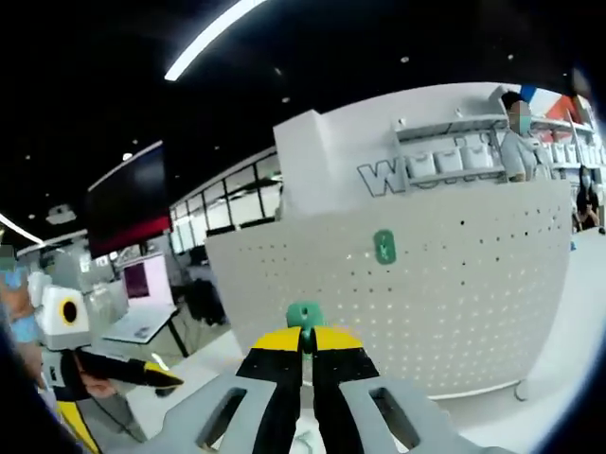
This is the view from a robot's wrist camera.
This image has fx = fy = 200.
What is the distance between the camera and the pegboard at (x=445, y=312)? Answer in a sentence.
From where the picture was taken, the pegboard at (x=445, y=312) is about 210 millimetres away.
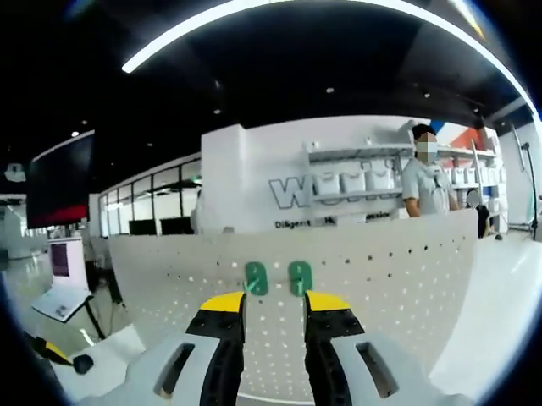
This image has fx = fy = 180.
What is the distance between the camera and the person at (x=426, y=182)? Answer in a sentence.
From where the picture was taken, the person at (x=426, y=182) is about 951 millimetres away.
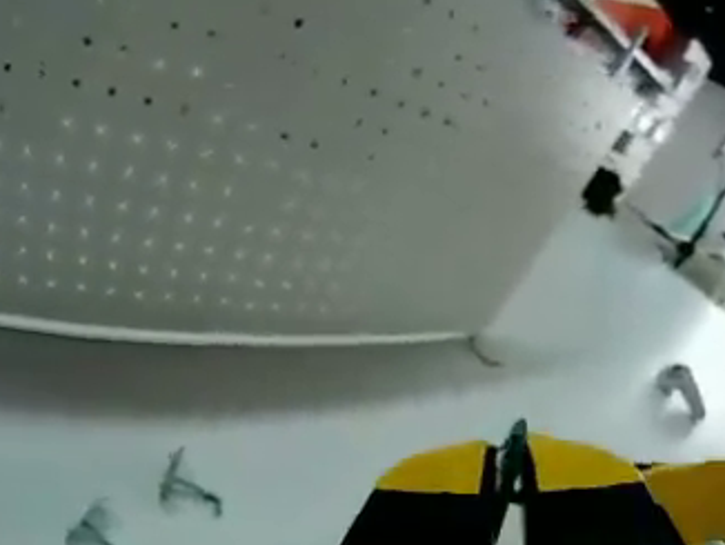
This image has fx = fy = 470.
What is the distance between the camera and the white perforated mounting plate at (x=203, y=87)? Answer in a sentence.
From where the picture was taken, the white perforated mounting plate at (x=203, y=87) is about 277 millimetres away.
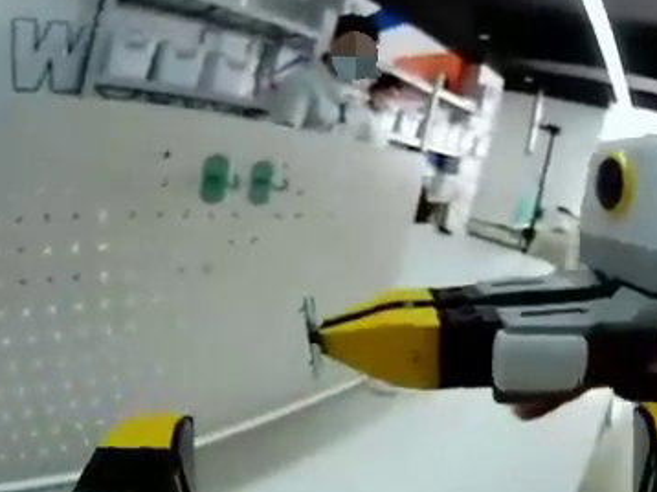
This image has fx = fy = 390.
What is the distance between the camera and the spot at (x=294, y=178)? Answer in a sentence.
From where the picture was taken, the spot at (x=294, y=178) is about 402 millimetres away.
